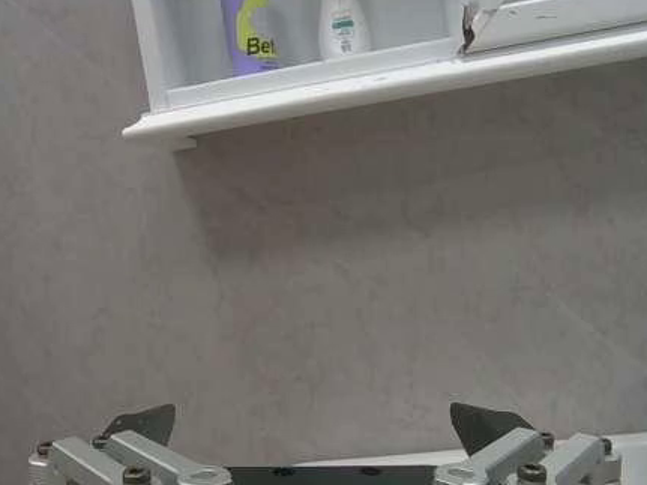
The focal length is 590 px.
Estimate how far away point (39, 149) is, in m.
0.66
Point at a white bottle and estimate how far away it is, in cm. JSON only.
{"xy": [346, 35], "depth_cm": 53.9}
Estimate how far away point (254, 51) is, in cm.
53.5
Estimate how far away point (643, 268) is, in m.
0.59
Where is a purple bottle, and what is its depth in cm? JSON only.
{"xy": [252, 45], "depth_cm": 53.5}
